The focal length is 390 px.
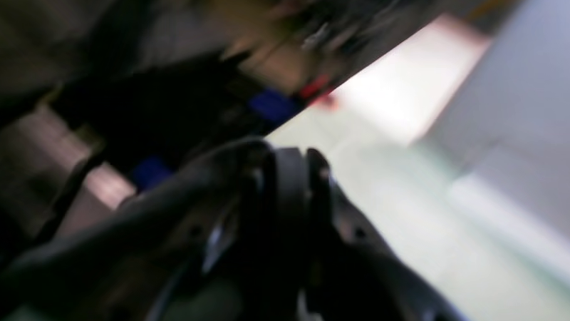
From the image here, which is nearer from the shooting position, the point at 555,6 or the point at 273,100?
the point at 555,6

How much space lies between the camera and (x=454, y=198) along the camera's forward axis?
2.153 feet

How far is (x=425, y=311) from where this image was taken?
0.062 m

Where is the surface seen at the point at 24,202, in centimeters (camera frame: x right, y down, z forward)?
(-61.9, 9.9, 89.8)

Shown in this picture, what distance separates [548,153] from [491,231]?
6.13 inches

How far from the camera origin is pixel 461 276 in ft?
1.709

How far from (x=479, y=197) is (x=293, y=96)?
423 mm

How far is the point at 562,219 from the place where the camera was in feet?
2.142

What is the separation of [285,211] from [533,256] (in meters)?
0.649

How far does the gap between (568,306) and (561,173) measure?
21.1cm

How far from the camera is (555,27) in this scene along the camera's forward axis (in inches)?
22.42

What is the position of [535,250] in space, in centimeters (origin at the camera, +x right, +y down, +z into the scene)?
(40.2, 14.4, 61.5)

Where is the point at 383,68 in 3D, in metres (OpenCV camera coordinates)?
(0.230, -0.213, 0.935)

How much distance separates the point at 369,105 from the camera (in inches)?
32.02

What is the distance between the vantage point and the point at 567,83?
585 mm

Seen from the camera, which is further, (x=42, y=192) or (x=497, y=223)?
(x=42, y=192)

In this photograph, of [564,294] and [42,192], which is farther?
[42,192]

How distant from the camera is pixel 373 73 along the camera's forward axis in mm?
905

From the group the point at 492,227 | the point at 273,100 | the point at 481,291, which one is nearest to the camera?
the point at 481,291

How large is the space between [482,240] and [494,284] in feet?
0.275

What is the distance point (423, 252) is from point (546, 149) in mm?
287

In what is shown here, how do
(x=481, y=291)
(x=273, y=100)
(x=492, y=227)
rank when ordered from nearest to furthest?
(x=481, y=291), (x=492, y=227), (x=273, y=100)

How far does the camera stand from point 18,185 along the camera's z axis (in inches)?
36.59
